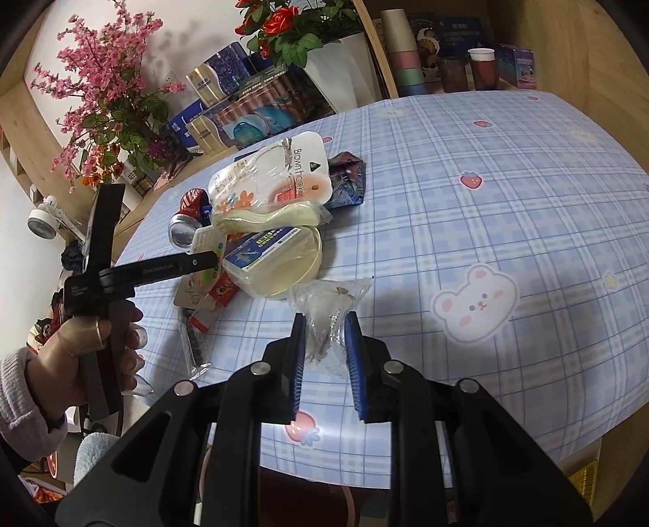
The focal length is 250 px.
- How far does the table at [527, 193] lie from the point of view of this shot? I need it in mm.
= 182
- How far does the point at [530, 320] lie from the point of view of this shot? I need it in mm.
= 124
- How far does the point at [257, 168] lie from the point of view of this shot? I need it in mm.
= 279
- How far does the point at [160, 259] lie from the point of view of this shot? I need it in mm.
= 181
